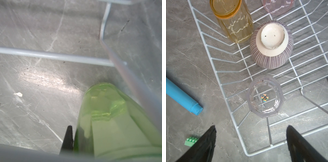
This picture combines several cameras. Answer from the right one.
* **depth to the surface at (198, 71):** 30.8 centimetres
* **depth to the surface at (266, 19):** 26.6 centimetres
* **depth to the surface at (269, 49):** 18.7 centimetres
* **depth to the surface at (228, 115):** 28.9 centimetres
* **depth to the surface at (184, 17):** 31.9 centimetres
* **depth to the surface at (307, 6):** 24.3 centimetres
